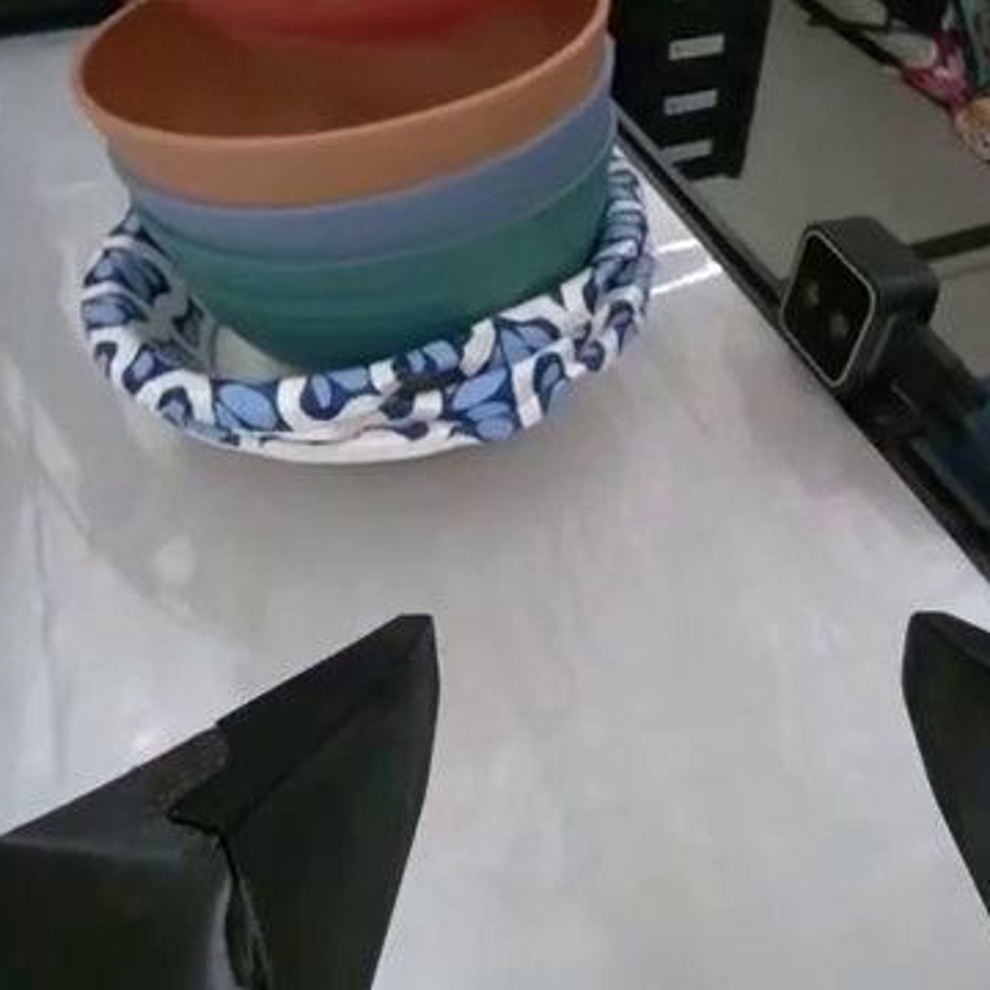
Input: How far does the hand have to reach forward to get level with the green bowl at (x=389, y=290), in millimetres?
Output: 155 millimetres
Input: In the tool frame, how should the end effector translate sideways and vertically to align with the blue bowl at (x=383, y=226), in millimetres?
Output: left: 65 millimetres; up: 45 millimetres
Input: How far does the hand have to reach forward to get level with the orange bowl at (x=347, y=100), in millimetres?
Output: 239 millimetres
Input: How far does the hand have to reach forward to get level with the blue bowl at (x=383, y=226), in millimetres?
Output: 149 millimetres
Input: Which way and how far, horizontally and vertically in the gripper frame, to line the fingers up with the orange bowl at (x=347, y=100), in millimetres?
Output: left: 94 millimetres; up: 83 millimetres
